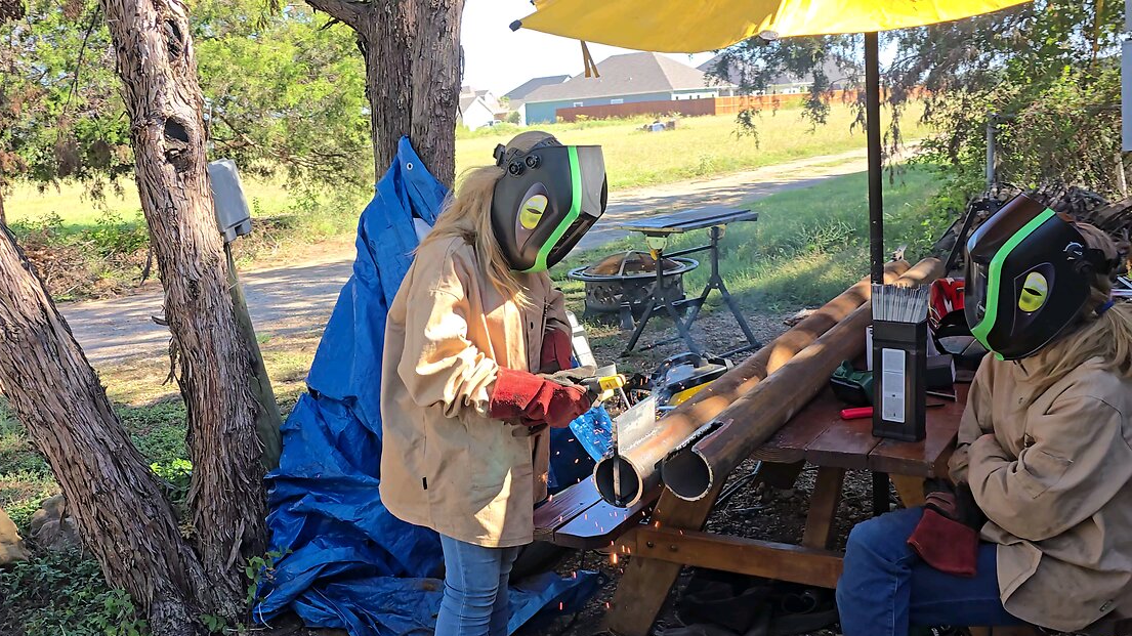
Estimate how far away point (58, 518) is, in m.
4.84
